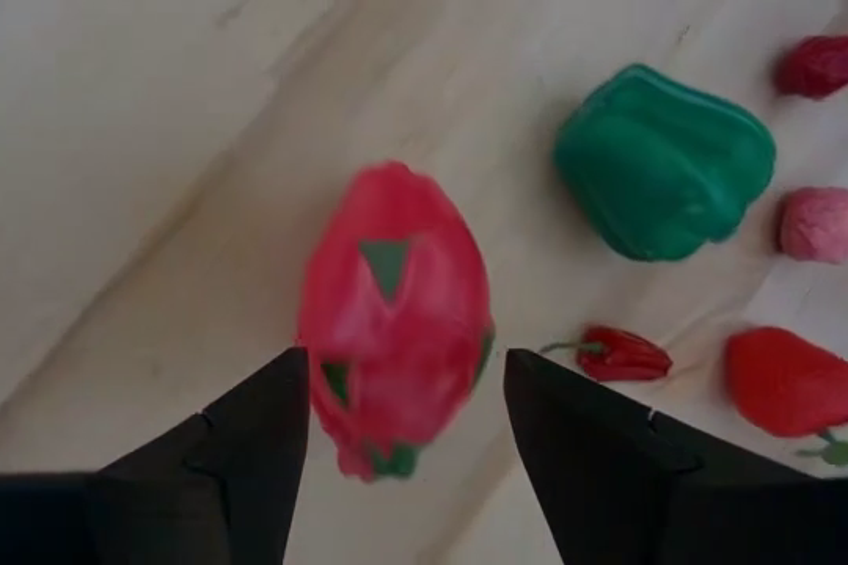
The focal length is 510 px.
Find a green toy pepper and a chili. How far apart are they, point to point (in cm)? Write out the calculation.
Green toy pepper: at (665, 157), depth: about 13.5 cm
Chili: at (622, 353), depth: about 17.2 cm
Difference across the image: about 5.8 cm
Depth difference = 17.2 - 13.5 = 3.7 cm
Straight-line distance = sqrt(difference across the image^2 + depth difference^2) = sqrt(5.8^2 + 3.7^2) = 6.9 cm
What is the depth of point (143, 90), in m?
0.126
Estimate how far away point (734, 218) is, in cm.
13.6
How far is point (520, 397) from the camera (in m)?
0.098
